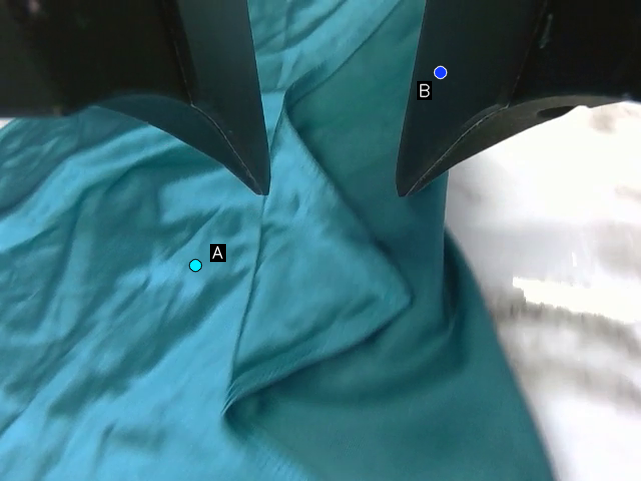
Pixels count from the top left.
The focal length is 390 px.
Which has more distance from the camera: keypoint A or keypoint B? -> keypoint A
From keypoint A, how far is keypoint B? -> ~15.1 cm
